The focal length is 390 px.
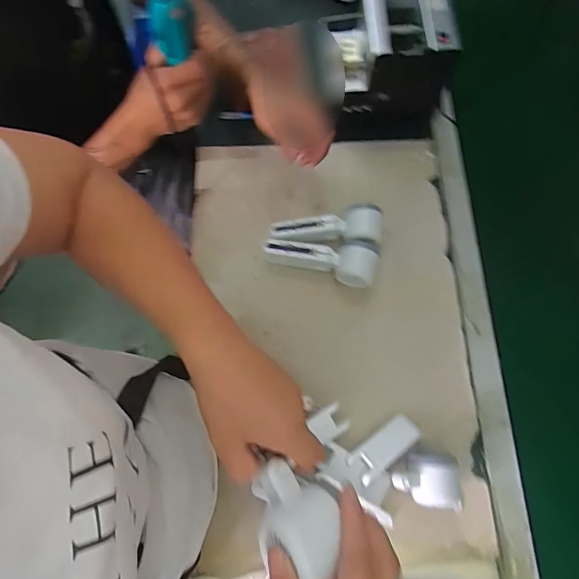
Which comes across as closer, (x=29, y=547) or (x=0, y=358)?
(x=29, y=547)

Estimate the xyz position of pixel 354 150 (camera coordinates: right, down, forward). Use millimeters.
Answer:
(105, -227, 642)

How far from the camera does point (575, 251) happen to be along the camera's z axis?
667mm

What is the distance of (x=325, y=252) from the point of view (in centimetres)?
56.9

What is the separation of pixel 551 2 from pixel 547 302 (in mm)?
585

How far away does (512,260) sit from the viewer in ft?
2.362

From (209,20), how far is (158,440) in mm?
590

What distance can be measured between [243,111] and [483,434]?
0.620 metres

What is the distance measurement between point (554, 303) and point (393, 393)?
373 mm

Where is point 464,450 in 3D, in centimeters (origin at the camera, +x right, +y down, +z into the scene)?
(22.7, 20.8, 51.1)

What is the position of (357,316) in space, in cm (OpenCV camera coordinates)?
(9.9, 4.0, 57.4)

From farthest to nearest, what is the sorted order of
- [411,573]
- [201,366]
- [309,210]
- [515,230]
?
[515,230]
[309,210]
[411,573]
[201,366]

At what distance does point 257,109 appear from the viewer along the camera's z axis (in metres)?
0.567

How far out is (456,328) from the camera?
0.566 metres

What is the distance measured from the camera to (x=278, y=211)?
0.610 meters

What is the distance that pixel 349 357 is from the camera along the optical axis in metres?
0.561

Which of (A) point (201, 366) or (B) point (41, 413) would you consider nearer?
(B) point (41, 413)

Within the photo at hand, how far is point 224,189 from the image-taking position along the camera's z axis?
0.649 meters

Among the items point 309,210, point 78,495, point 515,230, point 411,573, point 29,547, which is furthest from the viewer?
point 515,230

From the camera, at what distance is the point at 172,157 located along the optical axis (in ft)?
2.610

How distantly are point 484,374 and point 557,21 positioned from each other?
2.370 ft

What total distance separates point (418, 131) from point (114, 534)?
67.8cm

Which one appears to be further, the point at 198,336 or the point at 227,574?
the point at 227,574
